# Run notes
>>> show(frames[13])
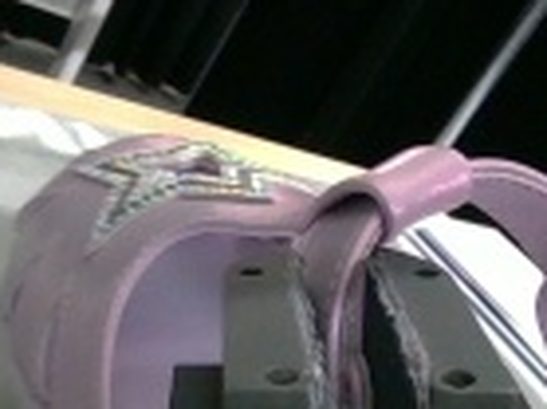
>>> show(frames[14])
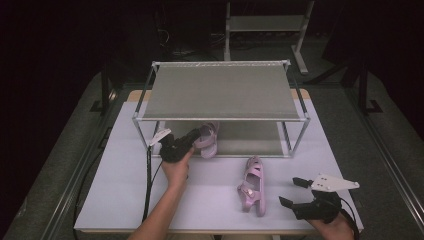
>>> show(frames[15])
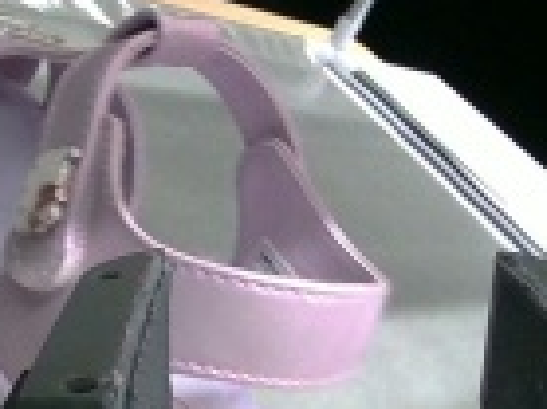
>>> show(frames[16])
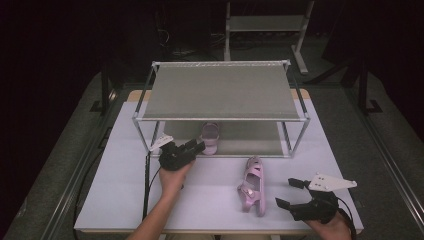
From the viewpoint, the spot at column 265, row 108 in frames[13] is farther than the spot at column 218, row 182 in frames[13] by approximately 151 centimeters.
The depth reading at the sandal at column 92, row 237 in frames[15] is 14 centimeters.
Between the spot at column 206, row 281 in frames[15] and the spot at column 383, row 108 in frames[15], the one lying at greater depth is the spot at column 383, row 108 in frames[15].
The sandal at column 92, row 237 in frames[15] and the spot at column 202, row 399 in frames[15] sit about 5 centimeters from each other.
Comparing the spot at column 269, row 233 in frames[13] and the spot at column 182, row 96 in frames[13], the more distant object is the spot at column 182, row 96 in frames[13].
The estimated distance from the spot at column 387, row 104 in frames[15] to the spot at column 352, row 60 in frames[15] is 5 centimeters.
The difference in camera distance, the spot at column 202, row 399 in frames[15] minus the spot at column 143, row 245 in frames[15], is 4 centimeters.
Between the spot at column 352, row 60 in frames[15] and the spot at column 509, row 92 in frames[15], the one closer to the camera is the spot at column 352, row 60 in frames[15].
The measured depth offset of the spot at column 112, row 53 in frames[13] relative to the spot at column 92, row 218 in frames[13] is 169 centimeters.
